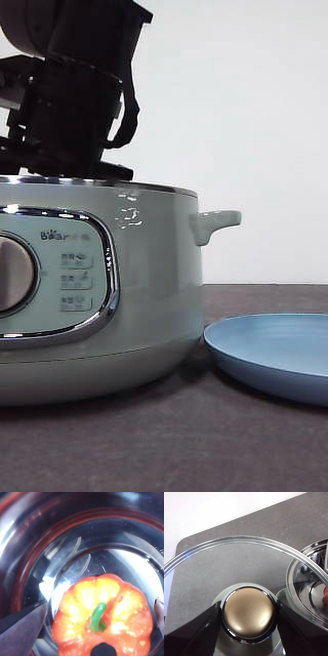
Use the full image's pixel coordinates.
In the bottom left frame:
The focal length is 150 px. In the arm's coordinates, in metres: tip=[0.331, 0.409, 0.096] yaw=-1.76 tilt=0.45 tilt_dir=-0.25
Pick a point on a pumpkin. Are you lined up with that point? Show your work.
Pumpkin: pixel (105, 618)
Where the gripper would land: (101, 603)
Gap right in the image: about 0.001 m
Gap up in the image: about -0.007 m
Image right, in the arm's axes = (cos(yaw), sin(yaw)) = (cos(-1.76), sin(-1.76)) = (-0.188, -0.982)
Image up, in the arm's axes = (-sin(yaw), cos(yaw)) = (0.982, -0.188)
Move = gap right * image right + gap up * image up = 0.001 * (-0.188, -0.982) + (-0.007) * (0.982, -0.188) = (-0.007, 0.000) m
Goal = tip + move = (0.331, 0.409) + (-0.007, 0.000) = (0.324, 0.409) m
Distance to move = sqrt((-0.007)^2 + 0.000^2) = 0.007 m
Lined up (within 0.02 m)? 0.007 < 0.02, so yes
